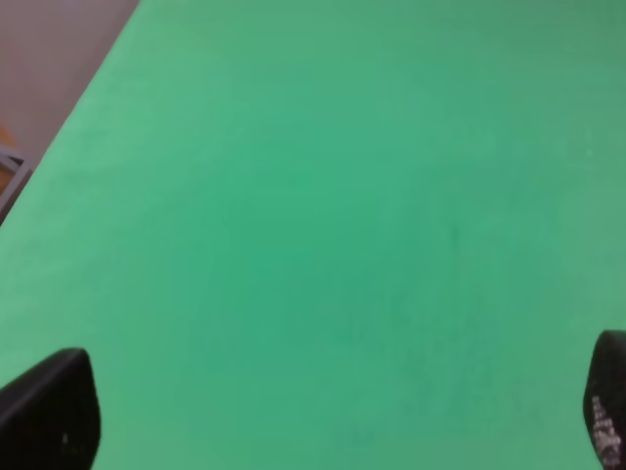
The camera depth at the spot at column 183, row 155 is 44 cm.
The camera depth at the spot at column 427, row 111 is 47 cm.
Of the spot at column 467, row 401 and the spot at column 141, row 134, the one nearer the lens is the spot at column 467, row 401.
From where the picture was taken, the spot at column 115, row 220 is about 41 cm away.
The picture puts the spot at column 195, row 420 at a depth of 34 cm.
